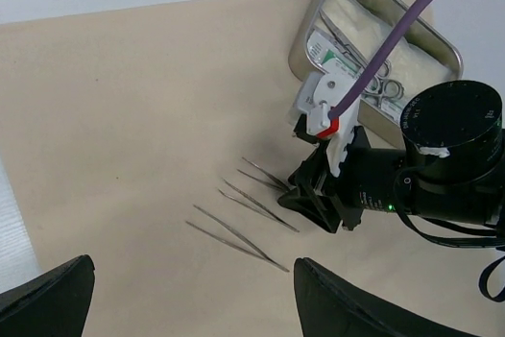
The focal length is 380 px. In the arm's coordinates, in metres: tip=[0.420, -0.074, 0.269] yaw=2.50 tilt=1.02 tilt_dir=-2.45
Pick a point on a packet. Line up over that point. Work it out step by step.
Packet: at (325, 49)
Where the gripper would land: (117, 258)
Gap right in the image ≈ 0.250 m
Gap up in the image ≈ 0.268 m
Image right, in the arm's axes = (cos(yaw), sin(yaw)) = (cos(2.50), sin(2.50)) = (-0.801, 0.598)
Image up, in the arm's axes = (-sin(yaw), cos(yaw)) = (-0.598, -0.801)
Move = gap right * image right + gap up * image up = 0.250 * (-0.801, 0.598) + 0.268 * (-0.598, -0.801) = (-0.361, -0.065) m
New position = tip + move = (0.420, -0.074) + (-0.361, -0.065) = (0.059, -0.139) m
Length of the move = sqrt((-0.361)^2 + (-0.065)^2) = 0.367 m
Lined up already (within 0.02 m)? 0.367 >= 0.02, so no
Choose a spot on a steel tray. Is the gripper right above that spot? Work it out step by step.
Steel tray: at (298, 55)
Where the gripper would land: (117, 258)
Gap right in the image ≈ 0.199 m
Gap up in the image ≈ 0.243 m
Image right, in the arm's axes = (cos(yaw), sin(yaw)) = (cos(2.50), sin(2.50)) = (-0.801, 0.598)
Image up, in the arm's axes = (-sin(yaw), cos(yaw)) = (-0.598, -0.801)
Move = gap right * image right + gap up * image up = 0.199 * (-0.801, 0.598) + 0.243 * (-0.598, -0.801) = (-0.305, -0.076) m
New position = tip + move = (0.420, -0.074) + (-0.305, -0.076) = (0.115, -0.150) m
Length of the move = sqrt((-0.305)^2 + (-0.076)^2) = 0.314 m
Lined up (within 0.02 m)? 0.314 >= 0.02, so no
